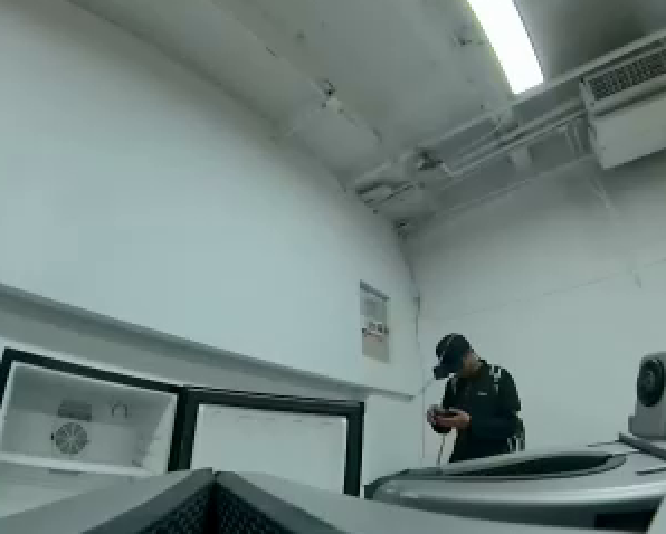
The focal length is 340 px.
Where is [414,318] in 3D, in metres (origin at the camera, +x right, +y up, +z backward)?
(0.742, -0.452, -3.125)

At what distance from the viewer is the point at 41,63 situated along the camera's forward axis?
0.999 m

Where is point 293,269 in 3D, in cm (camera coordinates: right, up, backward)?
(-21.7, -1.1, -192.6)

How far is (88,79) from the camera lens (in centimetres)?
117.9

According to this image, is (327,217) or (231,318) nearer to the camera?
(231,318)

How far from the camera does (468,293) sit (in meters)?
2.961

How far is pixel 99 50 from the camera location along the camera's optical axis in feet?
4.157

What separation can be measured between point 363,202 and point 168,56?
1874mm

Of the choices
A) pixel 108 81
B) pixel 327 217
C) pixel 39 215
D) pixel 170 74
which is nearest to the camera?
pixel 39 215

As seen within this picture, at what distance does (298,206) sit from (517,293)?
6.131ft

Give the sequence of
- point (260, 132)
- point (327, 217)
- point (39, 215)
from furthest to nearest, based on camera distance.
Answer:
point (327, 217) → point (260, 132) → point (39, 215)

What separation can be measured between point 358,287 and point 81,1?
2.464 m

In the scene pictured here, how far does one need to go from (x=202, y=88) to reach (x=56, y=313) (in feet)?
5.019

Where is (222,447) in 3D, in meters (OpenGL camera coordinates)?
(-0.216, -0.386, -0.626)

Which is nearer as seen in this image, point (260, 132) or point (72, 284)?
point (72, 284)

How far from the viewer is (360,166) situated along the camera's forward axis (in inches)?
105.70

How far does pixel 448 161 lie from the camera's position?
8.969 feet

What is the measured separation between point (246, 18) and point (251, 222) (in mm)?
1109

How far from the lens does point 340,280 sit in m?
2.296

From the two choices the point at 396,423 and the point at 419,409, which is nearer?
the point at 396,423

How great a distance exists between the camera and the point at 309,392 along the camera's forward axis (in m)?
1.851

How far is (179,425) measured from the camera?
0.624 meters

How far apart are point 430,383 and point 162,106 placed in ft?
9.410
